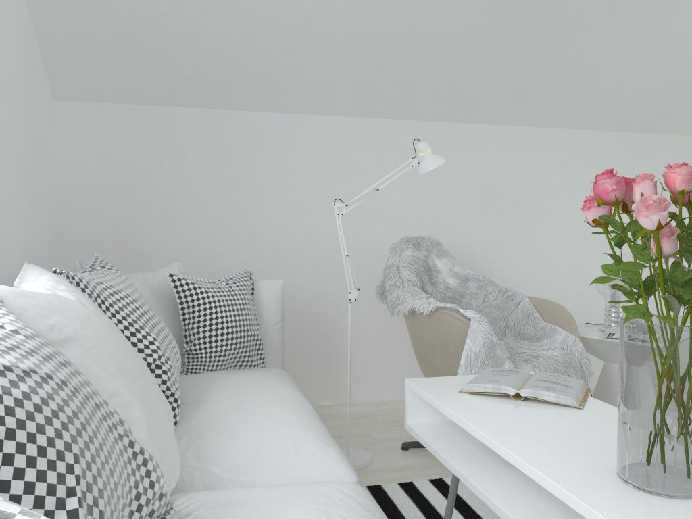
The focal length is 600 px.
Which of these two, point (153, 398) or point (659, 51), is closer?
point (153, 398)

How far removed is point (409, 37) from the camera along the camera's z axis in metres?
2.90

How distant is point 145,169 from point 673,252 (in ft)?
8.72

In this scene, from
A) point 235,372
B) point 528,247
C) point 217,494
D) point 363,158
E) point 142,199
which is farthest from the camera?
point 528,247

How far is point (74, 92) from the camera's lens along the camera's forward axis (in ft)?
9.66

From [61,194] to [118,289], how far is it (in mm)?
1583

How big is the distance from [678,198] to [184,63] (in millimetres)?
2399

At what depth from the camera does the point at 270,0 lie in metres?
2.63

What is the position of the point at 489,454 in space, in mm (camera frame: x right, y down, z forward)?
(392, 533, 1637)

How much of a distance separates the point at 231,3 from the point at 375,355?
1.99 metres

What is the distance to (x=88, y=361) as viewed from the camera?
115 cm

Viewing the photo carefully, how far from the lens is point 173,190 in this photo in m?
3.14

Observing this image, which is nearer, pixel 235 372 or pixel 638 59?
pixel 235 372

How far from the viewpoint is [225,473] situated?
142cm

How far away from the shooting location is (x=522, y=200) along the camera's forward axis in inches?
143

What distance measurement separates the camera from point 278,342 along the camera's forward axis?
2.59 m

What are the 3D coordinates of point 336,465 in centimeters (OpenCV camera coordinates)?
(-2, 51, 149)

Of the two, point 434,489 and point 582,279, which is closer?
point 434,489

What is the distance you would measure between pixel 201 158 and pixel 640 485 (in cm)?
263

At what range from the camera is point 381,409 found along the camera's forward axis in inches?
131

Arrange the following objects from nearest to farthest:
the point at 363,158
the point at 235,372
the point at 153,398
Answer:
the point at 153,398
the point at 235,372
the point at 363,158

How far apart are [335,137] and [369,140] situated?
200 mm

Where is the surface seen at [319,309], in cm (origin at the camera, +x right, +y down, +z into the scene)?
(-15, 28, 336)
